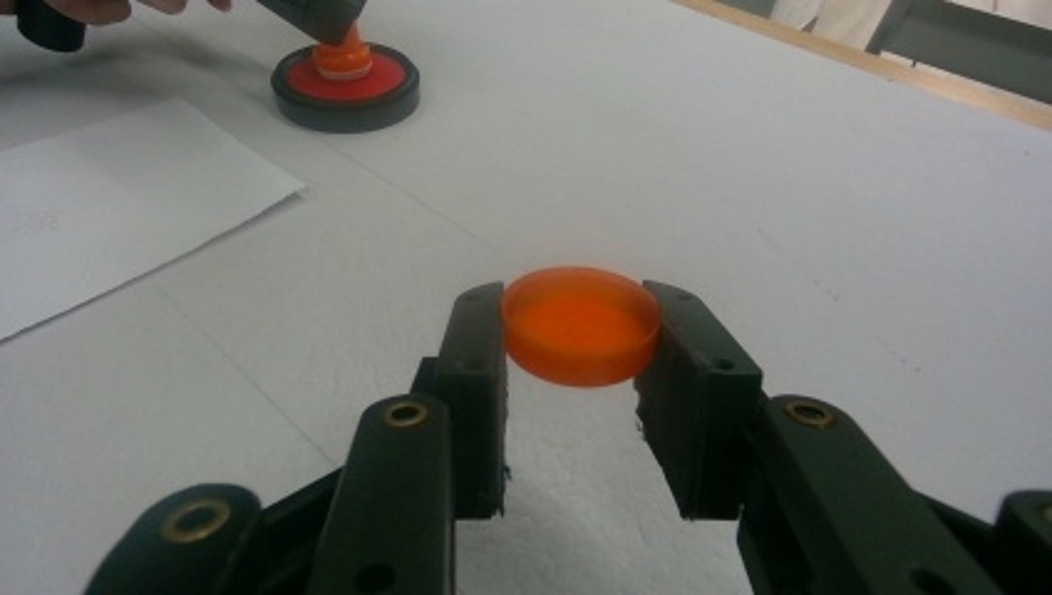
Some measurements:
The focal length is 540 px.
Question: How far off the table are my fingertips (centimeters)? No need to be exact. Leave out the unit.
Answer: 5

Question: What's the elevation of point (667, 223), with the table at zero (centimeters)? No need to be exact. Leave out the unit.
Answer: 0

